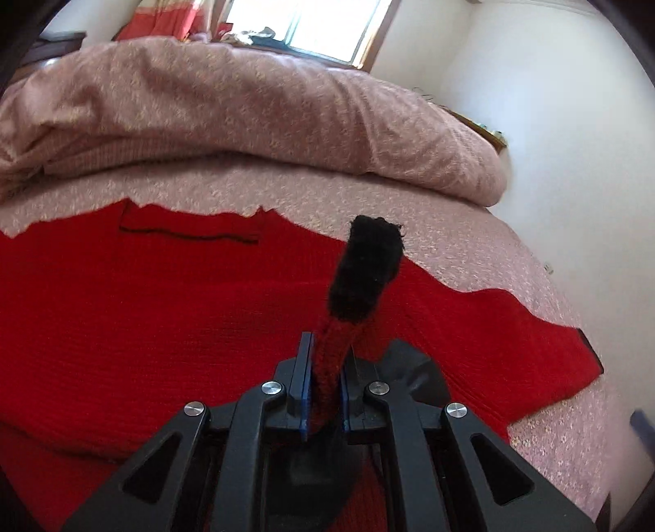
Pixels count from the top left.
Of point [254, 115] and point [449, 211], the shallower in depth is point [254, 115].
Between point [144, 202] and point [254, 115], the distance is 0.167 m.
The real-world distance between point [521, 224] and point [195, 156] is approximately 1.769 m.
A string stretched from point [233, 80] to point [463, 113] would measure 2.241 m.
